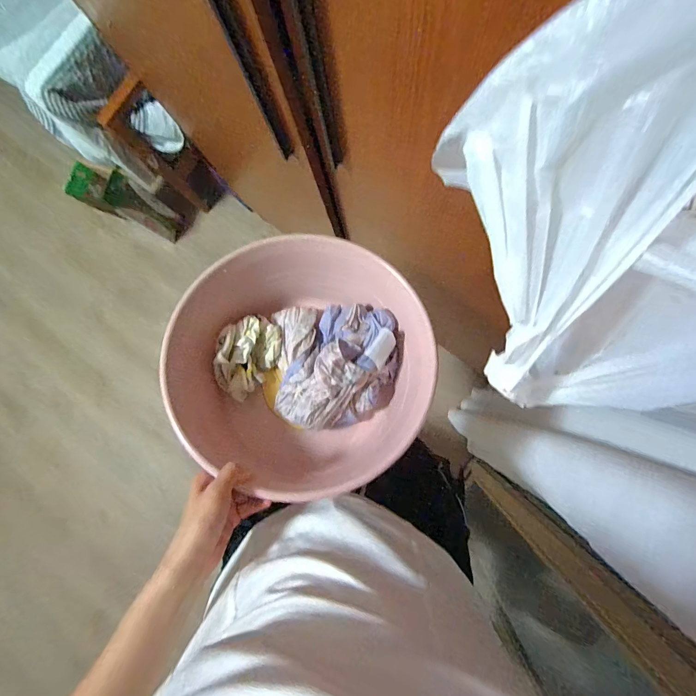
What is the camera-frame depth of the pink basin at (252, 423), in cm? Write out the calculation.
Edge pixels: (159, 368), (438, 368)
True size parallel to the image plane ~ 40.2 cm
Size in pixels = 438 - 159 = 279 px
Focal length ~ 370 px
Distance = focal length * true size / size in pixels = 370 * 40.2 / 279 = 53.3 cm
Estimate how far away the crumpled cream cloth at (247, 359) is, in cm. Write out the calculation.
Edge pixels: (243, 317), (242, 401)
True size parallel to the image plane ~ 12.7 cm
Size in pixels = sqrt((243 - 242)**2 + (401 - 317)**2) = 84 px
Distance = focal length * true size / size in pixels = 370 * 12.7 / 84 = 55.9 cm
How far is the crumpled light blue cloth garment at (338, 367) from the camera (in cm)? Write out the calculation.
Edge pixels: (281, 358), (402, 358)
True size parallel to the image plane ~ 17.6 cm
Size in pixels = 402 - 281 = 121 px
Distance = focal length * true size / size in pixels = 370 * 17.6 / 121 = 53.8 cm
